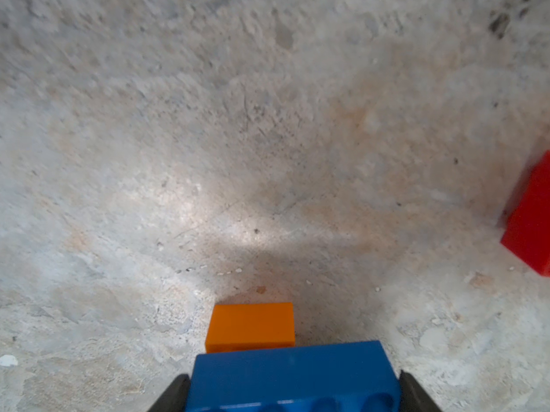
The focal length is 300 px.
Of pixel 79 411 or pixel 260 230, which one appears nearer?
pixel 260 230

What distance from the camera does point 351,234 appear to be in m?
0.108

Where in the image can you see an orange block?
(250, 327)

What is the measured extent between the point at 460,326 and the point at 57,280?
16.6cm

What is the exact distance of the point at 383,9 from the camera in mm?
82

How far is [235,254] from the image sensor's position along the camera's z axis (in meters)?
0.112

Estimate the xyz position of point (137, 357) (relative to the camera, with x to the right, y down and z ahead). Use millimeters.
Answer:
(-61, 63, 133)

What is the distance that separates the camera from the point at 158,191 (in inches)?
4.05

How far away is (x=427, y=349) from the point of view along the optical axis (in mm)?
129

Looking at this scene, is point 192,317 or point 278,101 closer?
point 278,101

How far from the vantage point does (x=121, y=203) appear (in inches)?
4.12

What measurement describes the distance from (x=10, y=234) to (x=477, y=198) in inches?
6.54

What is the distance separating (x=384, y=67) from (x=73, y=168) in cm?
10.3

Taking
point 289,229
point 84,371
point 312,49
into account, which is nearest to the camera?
point 312,49

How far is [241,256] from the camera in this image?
0.112 m

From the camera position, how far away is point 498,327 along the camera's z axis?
4.88 inches

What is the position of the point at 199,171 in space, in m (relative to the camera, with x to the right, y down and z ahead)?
(-0.025, -0.011, 0.100)

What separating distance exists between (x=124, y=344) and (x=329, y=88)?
12.7 cm
